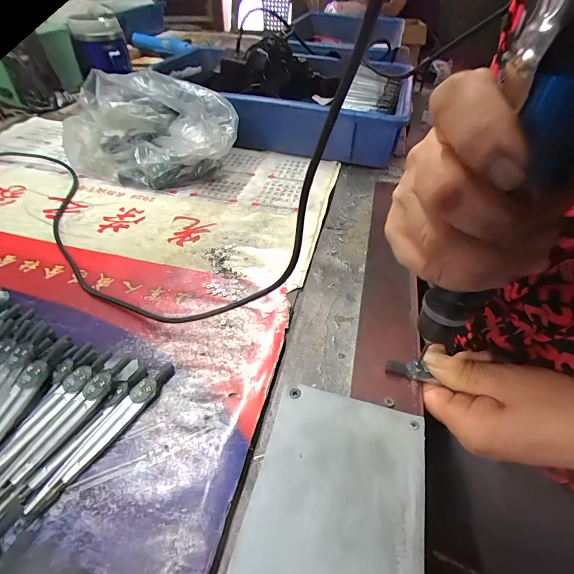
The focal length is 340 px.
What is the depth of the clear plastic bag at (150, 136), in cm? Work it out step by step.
Endpoints: (62, 129), (238, 129)
True size ≈ 24.0 cm
Apparent size = 238 − 62 = 176 px
Depth = focal length × true size / apparent size = 340 × 24.0 / 176 = 46.4 cm
